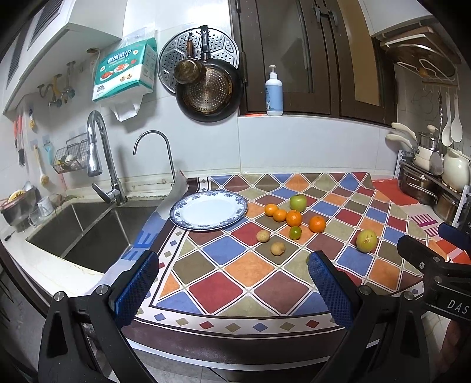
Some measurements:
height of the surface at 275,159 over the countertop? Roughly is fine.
about 93 mm

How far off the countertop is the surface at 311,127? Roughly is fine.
about 210 mm

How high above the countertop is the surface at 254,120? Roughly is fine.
about 234 mm

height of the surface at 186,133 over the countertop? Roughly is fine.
about 208 mm

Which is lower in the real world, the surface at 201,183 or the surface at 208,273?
the surface at 208,273

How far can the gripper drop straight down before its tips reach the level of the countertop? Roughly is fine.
about 164 mm

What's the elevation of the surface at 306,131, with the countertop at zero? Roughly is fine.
about 195 mm

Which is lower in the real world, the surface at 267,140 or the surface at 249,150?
the surface at 249,150

